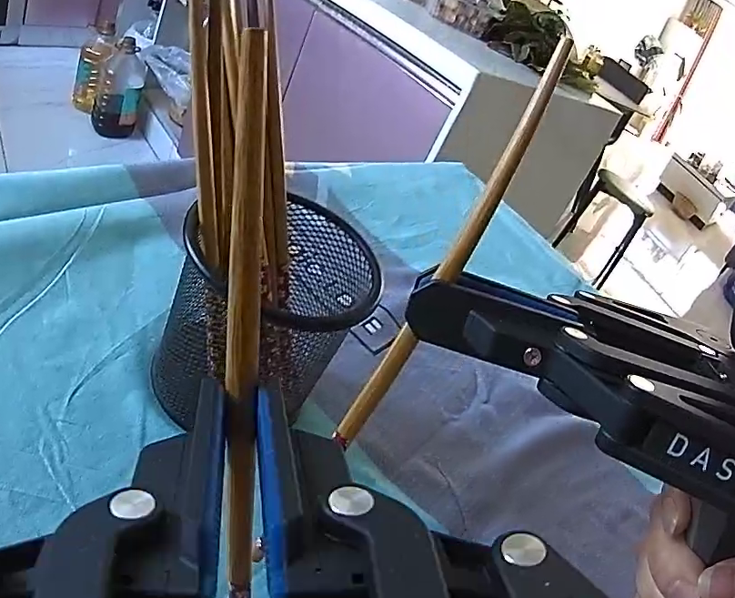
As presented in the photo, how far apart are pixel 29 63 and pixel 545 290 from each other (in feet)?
7.23

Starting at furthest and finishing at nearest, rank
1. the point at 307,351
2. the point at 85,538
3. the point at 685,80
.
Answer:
the point at 685,80 → the point at 307,351 → the point at 85,538

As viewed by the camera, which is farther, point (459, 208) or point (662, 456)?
point (459, 208)

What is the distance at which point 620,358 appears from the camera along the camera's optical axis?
0.441ft

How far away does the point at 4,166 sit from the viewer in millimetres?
1346

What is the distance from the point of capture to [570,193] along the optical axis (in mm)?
1268

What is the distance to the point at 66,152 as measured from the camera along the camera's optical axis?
1.52 m

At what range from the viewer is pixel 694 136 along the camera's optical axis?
4430mm

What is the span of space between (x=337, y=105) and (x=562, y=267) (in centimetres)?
61.8

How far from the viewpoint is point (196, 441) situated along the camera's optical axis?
0.09 metres

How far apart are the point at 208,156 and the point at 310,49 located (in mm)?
951

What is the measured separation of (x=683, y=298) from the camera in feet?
12.26

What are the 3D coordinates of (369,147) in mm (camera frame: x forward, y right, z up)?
(968, 9, 264)

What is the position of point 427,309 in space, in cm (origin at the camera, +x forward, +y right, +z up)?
(16.0, 1.7, -0.3)

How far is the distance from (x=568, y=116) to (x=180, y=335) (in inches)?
38.85

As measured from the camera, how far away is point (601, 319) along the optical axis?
0.18 meters

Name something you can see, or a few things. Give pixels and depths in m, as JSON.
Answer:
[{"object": "single wooden chopstick", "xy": [244, 320], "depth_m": 0.119}]

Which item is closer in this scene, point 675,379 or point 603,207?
point 675,379
